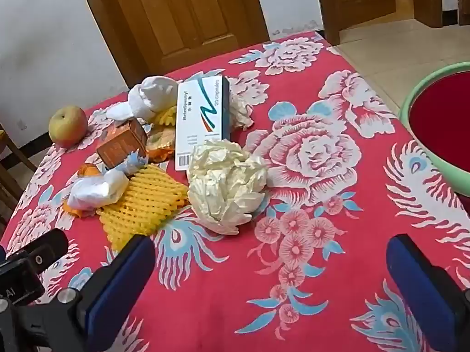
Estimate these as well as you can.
What width must the gripper clear to close on the crumpled cream paper ball?
[a] 4.1 centimeters [b] 6.1 centimeters
Answer: [b]
Which one's further back, the orange box or the crumpled cream paper ball?
[a] the orange box [b] the crumpled cream paper ball
Answer: [a]
Please estimate how far the white medicine carton at (202, 122) lies from the orange box at (121, 145).
[a] 5.2 centimeters [b] 10.1 centimeters
Answer: [b]
The white medicine carton or the apple: which one is farther away from the camera?
[a] the white medicine carton [b] the apple
Answer: [b]
